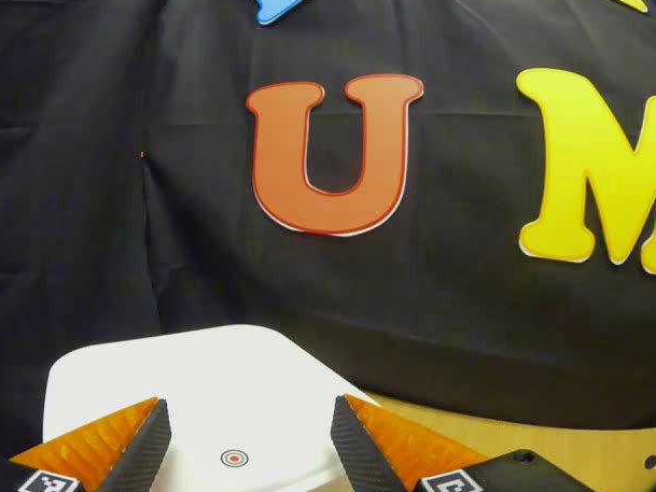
[request] Tell me if the spot at x=328, y=297 is beyond 30 inches from the camera.
[reply] No.
[request] Please estimate how far the spot at x=328, y=297 lies from the black cloth wall at x=27, y=136. Round it.
[reply] Just about 27 inches.
[request] If you measured straight from the spot at x=381, y=390 to the spot at x=510, y=361 with a ruler, what would you get? Round it.
[reply] That's roughly 9 inches.
[request] camera to the black cloth wall at x=27, y=136 distance pls
Round it.
[reply] Somewhere near 18 inches.
[request] Which of the spot at x=510, y=361 and the spot at x=381, y=390 is the camera farther from?
[reply] I think the spot at x=381, y=390.
[request] how far away is the spot at x=498, y=130 from the camera in this shot
Round it.
[reply] The spot at x=498, y=130 sits about 17 inches away.
[request] is the spot at x=267, y=151 nearer to camera compared to the spot at x=409, y=110
[reply] No.
[request] Estimate the camera's range to the spot at x=460, y=472. Round it.
[reply] That's 3 inches.
